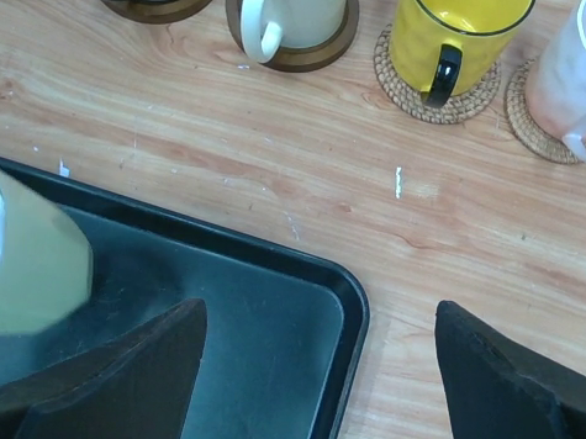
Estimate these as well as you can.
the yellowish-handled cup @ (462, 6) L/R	right
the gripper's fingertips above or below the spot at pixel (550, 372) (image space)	above
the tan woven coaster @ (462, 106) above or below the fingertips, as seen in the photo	above
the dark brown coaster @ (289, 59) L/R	left
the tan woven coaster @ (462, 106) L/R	right
